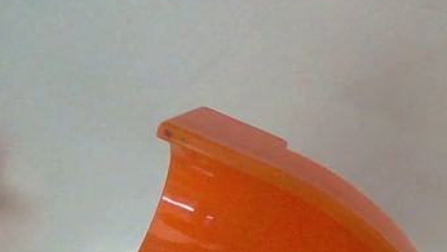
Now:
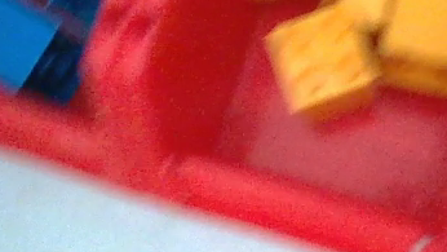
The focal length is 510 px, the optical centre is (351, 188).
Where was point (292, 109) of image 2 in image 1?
out of view
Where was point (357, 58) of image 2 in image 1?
out of view
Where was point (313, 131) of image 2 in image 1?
out of view
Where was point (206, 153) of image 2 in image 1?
out of view
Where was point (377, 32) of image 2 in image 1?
out of view
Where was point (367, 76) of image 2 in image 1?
out of view
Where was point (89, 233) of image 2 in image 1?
out of view
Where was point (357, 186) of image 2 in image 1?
out of view
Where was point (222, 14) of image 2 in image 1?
out of view
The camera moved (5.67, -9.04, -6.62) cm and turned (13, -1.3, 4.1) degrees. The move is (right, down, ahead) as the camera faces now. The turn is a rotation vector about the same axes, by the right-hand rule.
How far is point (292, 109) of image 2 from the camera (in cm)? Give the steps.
In image 1: out of view, so can't triangulate
Estimated depth ~ 22.5 cm
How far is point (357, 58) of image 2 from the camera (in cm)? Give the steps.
In image 1: out of view, so can't triangulate
Estimated depth ~ 18.4 cm
